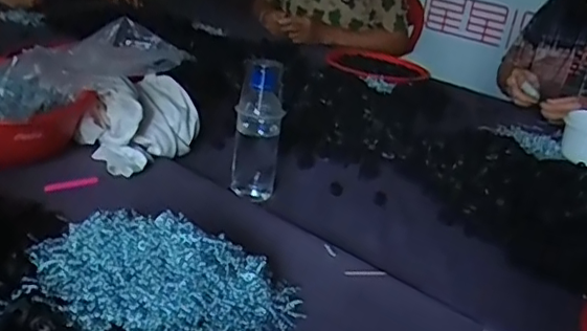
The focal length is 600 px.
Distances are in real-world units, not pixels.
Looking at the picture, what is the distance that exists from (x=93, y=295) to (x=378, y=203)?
1.527ft

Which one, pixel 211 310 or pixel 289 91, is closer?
pixel 211 310

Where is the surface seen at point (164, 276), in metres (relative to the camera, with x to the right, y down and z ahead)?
(-0.114, 0.098, 0.533)

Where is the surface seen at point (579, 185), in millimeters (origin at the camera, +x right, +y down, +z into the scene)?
(445, 32, 924)

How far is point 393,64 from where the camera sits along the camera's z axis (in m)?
1.561

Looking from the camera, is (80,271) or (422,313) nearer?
(80,271)

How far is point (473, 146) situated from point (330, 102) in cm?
27.7

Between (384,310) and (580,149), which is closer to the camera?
(384,310)

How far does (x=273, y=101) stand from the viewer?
30.49 inches

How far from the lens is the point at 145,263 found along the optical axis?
0.539 m

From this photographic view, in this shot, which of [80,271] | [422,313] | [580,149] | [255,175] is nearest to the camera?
[80,271]

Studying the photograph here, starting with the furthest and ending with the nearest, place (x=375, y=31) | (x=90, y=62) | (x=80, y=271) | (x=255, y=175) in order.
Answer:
(x=375, y=31), (x=255, y=175), (x=90, y=62), (x=80, y=271)

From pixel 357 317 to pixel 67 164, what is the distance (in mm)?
443

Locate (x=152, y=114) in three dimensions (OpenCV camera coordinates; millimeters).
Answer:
(-201, -72, 856)

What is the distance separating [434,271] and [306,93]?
0.505 m

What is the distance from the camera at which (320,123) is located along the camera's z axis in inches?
42.07

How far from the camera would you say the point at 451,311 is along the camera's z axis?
25.23 inches

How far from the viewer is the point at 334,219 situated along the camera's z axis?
81.2cm

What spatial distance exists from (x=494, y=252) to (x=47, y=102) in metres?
0.590

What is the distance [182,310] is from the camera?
52.0 cm

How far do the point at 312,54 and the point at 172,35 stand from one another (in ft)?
1.136

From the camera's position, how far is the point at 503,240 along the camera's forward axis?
80.2cm

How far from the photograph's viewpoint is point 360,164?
0.981 m
